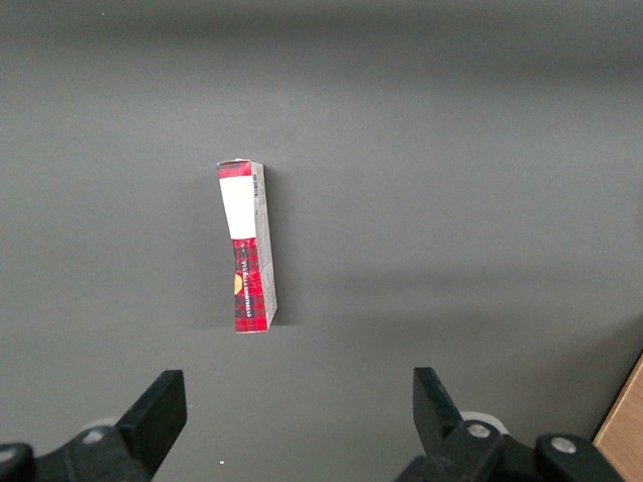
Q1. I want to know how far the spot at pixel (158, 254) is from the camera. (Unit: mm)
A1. 540mm.

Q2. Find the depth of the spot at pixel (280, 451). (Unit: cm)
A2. 60cm.

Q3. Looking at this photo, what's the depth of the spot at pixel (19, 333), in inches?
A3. 22in.

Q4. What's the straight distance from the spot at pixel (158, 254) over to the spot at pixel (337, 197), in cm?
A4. 26cm.

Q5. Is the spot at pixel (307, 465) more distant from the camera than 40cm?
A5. Yes.

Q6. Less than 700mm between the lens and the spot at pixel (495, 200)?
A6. Yes.

